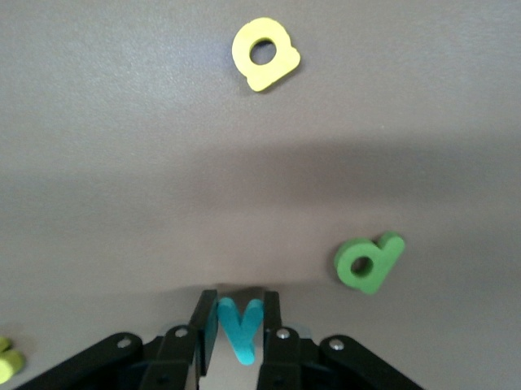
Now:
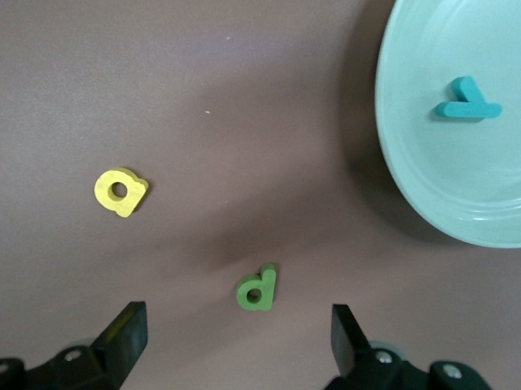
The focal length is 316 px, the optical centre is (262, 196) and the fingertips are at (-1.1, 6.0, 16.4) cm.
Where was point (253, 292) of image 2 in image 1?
[360, 262]
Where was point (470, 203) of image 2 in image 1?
out of view
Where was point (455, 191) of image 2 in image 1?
out of view
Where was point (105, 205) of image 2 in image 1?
[237, 64]
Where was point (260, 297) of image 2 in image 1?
[369, 272]
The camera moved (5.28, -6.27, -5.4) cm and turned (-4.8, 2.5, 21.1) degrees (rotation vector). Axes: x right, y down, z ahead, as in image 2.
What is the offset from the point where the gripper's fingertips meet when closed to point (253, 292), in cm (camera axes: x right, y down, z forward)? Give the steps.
Same point in image 1: (360, 262)
Lens distortion: small
Corrected for the turn = (360, 262) rotated by (4.8, -2.5, -21.1) degrees = (357, 199)
Disparity in x = 357 − 253 = 104 px
Pixels from centre = 357 − 262 = 95 px
Depth = (focal length × move right − pixels from centre × move ahead) ÷ disparity = (316 × 5.28 − 95 × (-5.4)) ÷ 104 = (1668.48 − (-513)) ÷ 104 = 2181.48 ÷ 104 = 21.0 cm
Right of the camera = (x − centre x) × depth ÷ focal length = (253 − 262) × 21.0 ÷ 316 = -0.6 cm
Down from the camera = (y − centre y) × depth ÷ focal length = (292 − 196) × 21.0 ÷ 316 = 6.4 cm
Offset = (right, down, depth) − fingertips = (-0.6, 6.4, 21.0) − (-1.1, 6.0, 16.4) = (0.5, 0.4, 4.6) cm
Would closing now pinch that exact spot? no
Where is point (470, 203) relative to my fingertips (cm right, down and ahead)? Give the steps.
Same point in image 1: out of view, so can't triangulate
Estimated depth ≈ 19.9 cm
Right of the camera = (x − centre x) × depth ÷ focal length = (470 − 262) × 19.9 ÷ 316 = 13.1 cm
Down from the camera = (y − centre y) × depth ÷ focal length = (203 − 196) × 19.9 ÷ 316 = 0.4 cm
Offset = (right, down, depth) − fingertips = (13.1, 0.4, 19.9) − (-1.1, 6.0, 16.4) = (14.2, -5.6, 3.5) cm
Would closing now pinch that exact spot? no
